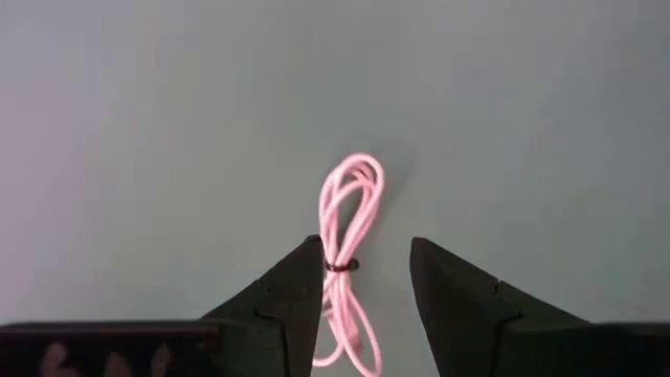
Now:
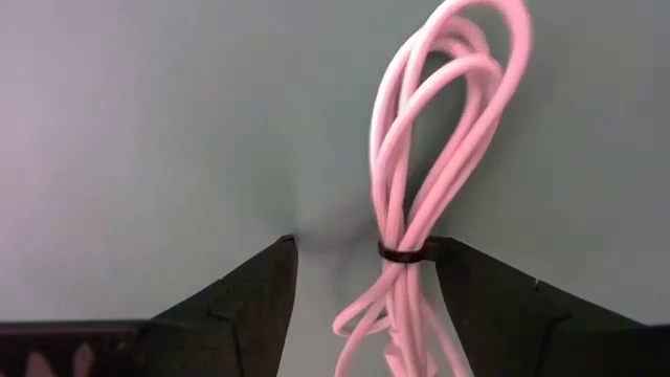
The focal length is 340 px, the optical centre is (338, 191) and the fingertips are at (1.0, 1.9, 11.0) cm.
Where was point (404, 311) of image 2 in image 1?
[342, 300]
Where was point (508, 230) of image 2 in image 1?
[395, 255]
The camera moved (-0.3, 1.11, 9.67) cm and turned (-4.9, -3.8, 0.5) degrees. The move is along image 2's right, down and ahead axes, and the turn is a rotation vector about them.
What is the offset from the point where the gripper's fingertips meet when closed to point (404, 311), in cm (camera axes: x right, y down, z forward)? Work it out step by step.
Match in image 1: (342, 300)
Lens distortion: small
With the camera's turn undone = (342, 300) rotated by (4.9, 3.8, -0.5) degrees = (365, 269)
Disparity in y = 269 - 311 = -42 px
Pixels from centre = 269 - 191 = 78 px
Depth = (focal length · move down - pixels from centre · move ahead) / disparity = (340 · 1.11 - 78 · 9.67) / (-42) = (377.4 - 754.26) / (-42) = -376.86 / (-42) = 9.0 cm
Right of the camera = (x - centre x) · depth / focal length = (404 - 338) · 9.0 / 340 = 1.7 cm
Down from the camera = (y - centre y) · depth / focal length = (311 - 191) · 9.0 / 340 = 3.2 cm
Offset = (right, down, depth) - fingertips = (1.7, 3.2, 9.0) - (1.0, 1.9, 11.0) = (0.7, 1.3, -2.0) cm
If I closed now, would that point be between the fingertips? yes
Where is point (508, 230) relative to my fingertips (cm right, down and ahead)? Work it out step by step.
Match in image 1: (395, 255)
Lens distortion: small
With the camera's turn undone = (395, 255) rotated by (4.9, 3.8, -0.5) degrees = (418, 225)
Disparity in x = 418 - 508 = -90 px
Pixels from centre = 418 - 338 = 80 px
Depth = (focal length · move right - pixels from centre · move ahead) / disparity = (340 · (-0.3) - 80 · 9.67) / (-90) = (-102 - 773.6) / (-90) = -875.6 / (-90) = 9.7 cm
Right of the camera = (x - centre x) · depth / focal length = (508 - 338) · 9.7 / 340 = 4.8 cm
Down from the camera = (y - centre y) · depth / focal length = (230 - 191) · 9.7 / 340 = 1.1 cm
Offset = (right, down, depth) - fingertips = (4.8, 1.1, 9.7) - (1.0, 1.9, 11.0) = (3.8, -0.8, -1.3) cm
If I closed now, would that point be between the fingertips? maybe
